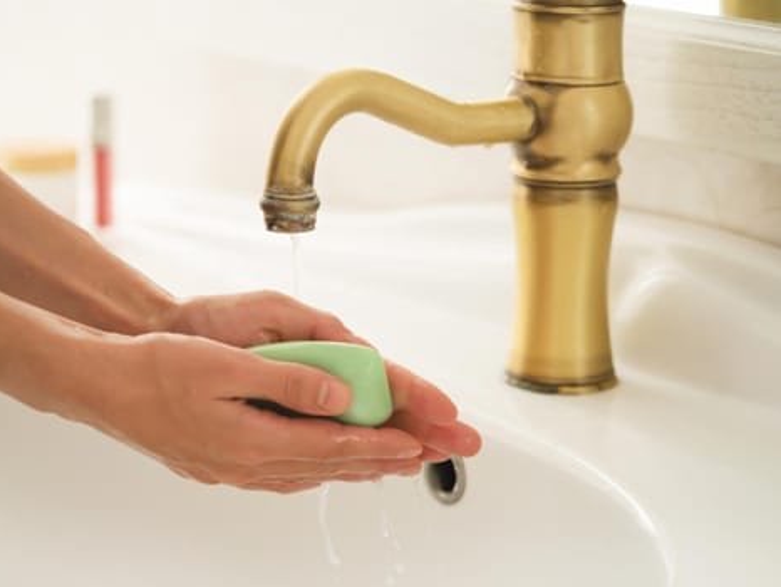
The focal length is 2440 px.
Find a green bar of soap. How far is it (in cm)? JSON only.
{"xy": [344, 369], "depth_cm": 118.3}
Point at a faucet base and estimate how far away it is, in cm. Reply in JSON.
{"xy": [562, 287], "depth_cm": 136.0}
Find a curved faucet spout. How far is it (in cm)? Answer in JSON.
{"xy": [386, 106], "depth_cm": 128.6}
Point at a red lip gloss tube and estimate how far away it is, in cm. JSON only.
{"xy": [103, 160], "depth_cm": 177.4}
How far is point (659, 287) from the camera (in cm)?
142.1
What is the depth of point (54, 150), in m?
1.734
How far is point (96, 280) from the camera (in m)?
1.326
